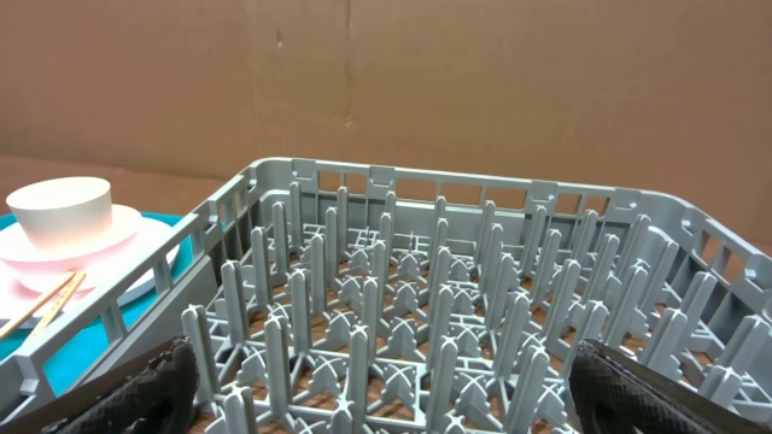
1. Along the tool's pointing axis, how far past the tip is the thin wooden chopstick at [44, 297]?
Around 19.1 centimetres
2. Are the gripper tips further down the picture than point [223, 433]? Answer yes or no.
No
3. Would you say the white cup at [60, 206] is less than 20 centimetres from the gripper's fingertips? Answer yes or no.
No
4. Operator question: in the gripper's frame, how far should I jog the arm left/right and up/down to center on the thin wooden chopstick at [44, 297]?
Left: 28.3 centimetres; down: 12.5 centimetres
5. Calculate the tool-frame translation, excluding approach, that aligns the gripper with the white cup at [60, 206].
Left: 28.5 centimetres; down: 6.4 centimetres
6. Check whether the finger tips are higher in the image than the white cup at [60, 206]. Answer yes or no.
No
